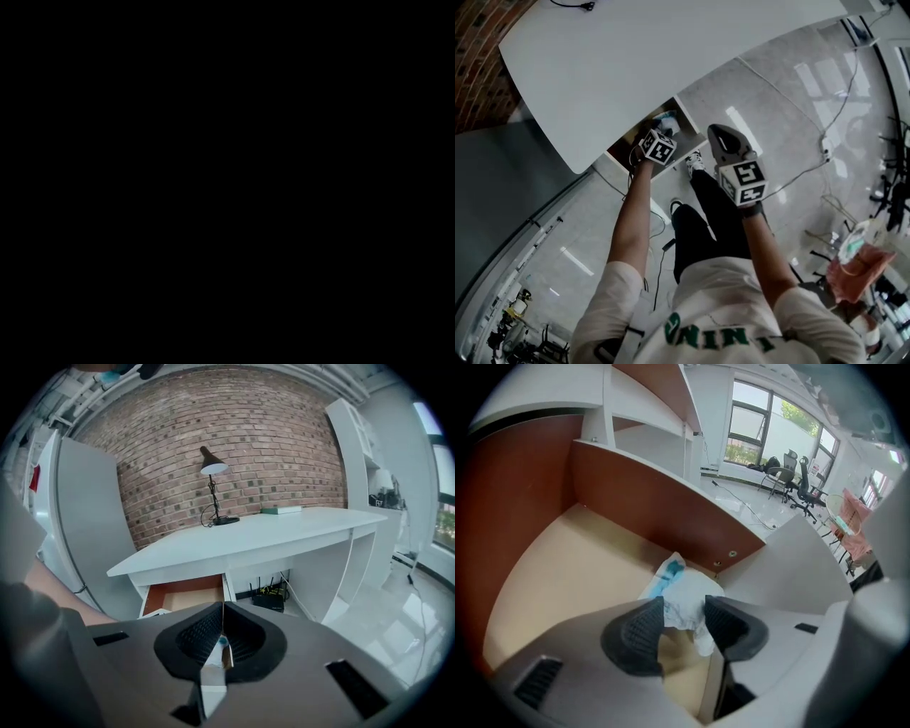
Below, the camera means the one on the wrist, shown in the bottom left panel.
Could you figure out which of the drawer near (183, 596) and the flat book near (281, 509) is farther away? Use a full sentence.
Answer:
Between the drawer near (183, 596) and the flat book near (281, 509), the one lying at greater depth is the flat book.
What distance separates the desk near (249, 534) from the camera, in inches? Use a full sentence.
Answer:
In camera coordinates, the desk near (249, 534) has a depth of 11.0 in.
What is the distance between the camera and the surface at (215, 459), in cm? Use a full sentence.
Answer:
The distance between the lens and the surface at (215, 459) is 43.2 cm.
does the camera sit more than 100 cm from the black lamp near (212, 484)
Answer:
No
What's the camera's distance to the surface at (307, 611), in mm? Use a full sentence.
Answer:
From where the picture was taken, the surface at (307, 611) is about 577 mm away.
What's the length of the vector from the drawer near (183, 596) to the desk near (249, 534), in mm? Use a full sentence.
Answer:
In the real scene, the drawer near (183, 596) and the desk near (249, 534) are separated by 347 mm, point to point.
